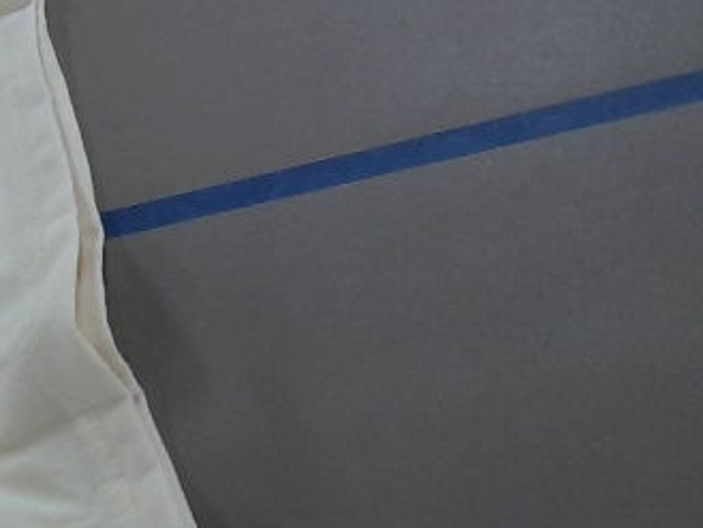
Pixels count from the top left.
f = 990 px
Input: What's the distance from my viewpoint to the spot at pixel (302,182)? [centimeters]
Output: 31.5cm
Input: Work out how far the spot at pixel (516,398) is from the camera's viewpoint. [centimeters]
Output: 27.8cm
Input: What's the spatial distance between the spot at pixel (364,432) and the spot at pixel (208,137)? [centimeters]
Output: 11.3cm
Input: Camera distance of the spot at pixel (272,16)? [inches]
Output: 13.4in
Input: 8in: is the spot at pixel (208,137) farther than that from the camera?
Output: yes
